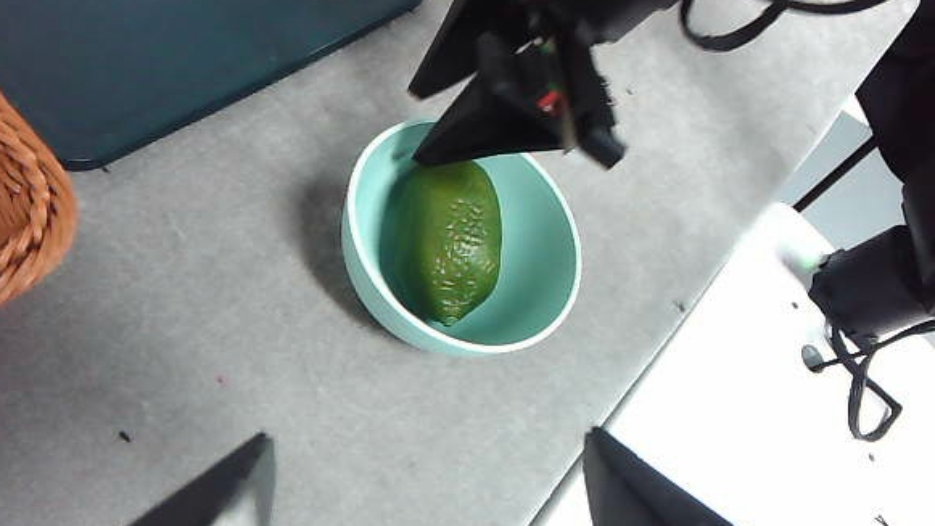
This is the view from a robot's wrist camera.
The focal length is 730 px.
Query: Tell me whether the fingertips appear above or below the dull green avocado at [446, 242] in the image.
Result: Below
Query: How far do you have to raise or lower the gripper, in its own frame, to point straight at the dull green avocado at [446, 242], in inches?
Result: Down 1.4 inches
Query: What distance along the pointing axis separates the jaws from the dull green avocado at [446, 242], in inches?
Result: Approximately 8.8 inches
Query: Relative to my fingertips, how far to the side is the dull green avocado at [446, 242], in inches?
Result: Right 0.2 inches
